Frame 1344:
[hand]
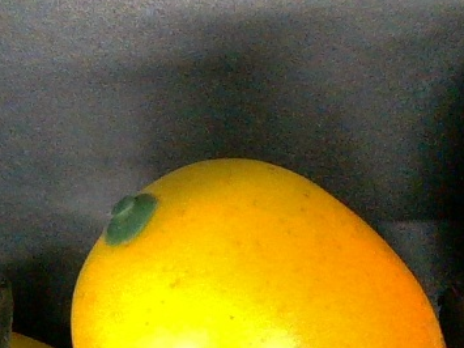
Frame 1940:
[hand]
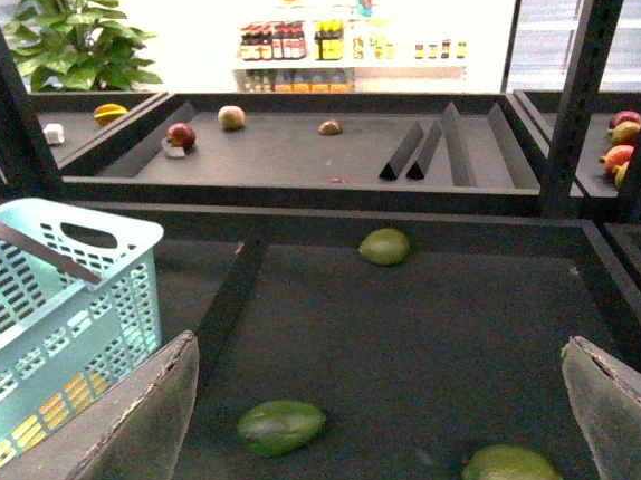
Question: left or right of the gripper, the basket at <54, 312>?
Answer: Left.

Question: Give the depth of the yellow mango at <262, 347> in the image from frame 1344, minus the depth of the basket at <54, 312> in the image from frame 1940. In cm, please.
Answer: -32.4cm.

